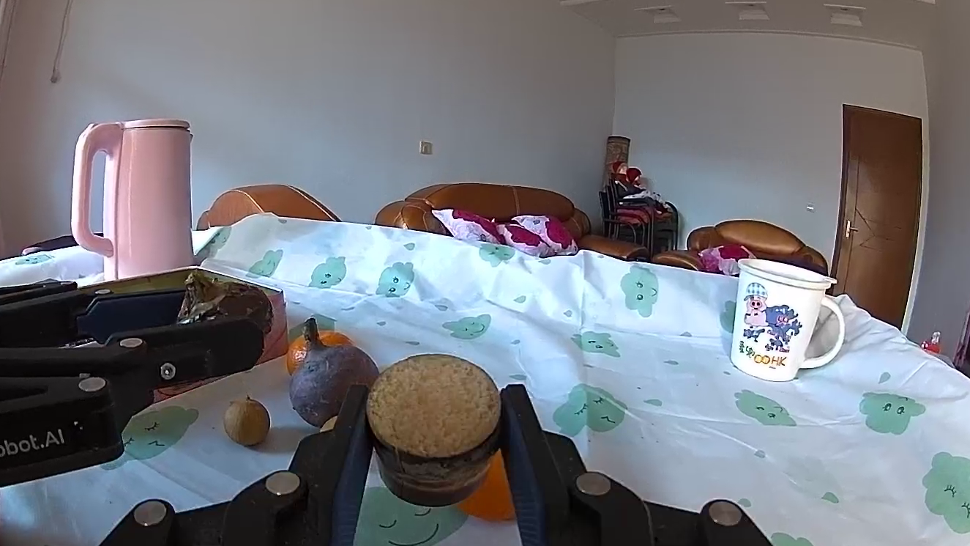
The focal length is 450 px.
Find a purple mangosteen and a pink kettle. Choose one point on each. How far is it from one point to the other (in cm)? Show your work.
Purple mangosteen: pixel (331, 383), depth ≈ 21.9 cm
Pink kettle: pixel (139, 198), depth ≈ 48.4 cm
Gap across the image ≈ 36.4 cm
Depth gap = 48.4 − 21.9 = 26.5 cm
Straight-line distance = √(gap across the image² + depth gap²) = √(36.4² + 26.5²) = 45.0 cm
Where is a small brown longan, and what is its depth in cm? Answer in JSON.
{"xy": [245, 420], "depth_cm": 20.9}
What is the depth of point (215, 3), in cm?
204.4
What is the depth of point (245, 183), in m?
2.442
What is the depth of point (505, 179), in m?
3.678
